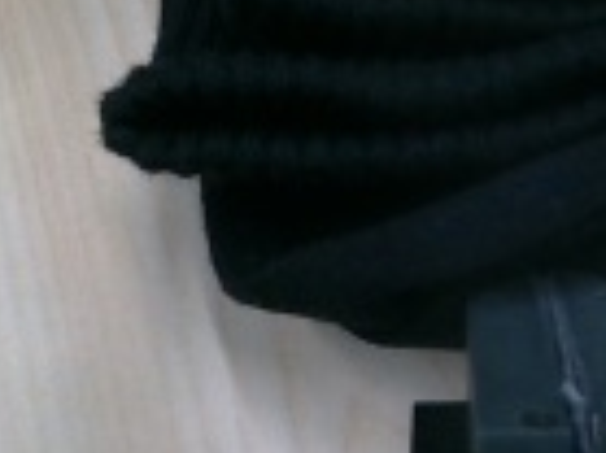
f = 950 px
Question: Need depth of the sock at pixel x=477, y=15 from the camera. Use a full sentence.
Answer: The camera sees the sock at pixel x=477, y=15 at a depth of 104 mm.

Question: Need depth of the point at x=98, y=381 from the camera. Use a full sentence.
Answer: The camera sees the point at x=98, y=381 at a depth of 126 mm.

Question: Need depth of the point at x=582, y=368 from the camera. Use a full sentence.
Answer: The camera sees the point at x=582, y=368 at a depth of 76 mm.

Question: Need depth of the point at x=23, y=307 from the camera. Use a full sentence.
Answer: The camera sees the point at x=23, y=307 at a depth of 134 mm.

Question: Need depth of the point at x=259, y=298 from the camera. Use a full sentence.
Answer: The camera sees the point at x=259, y=298 at a depth of 97 mm.

Question: Need depth of the point at x=342, y=102 from the camera. Use a full sentence.
Answer: The camera sees the point at x=342, y=102 at a depth of 101 mm.

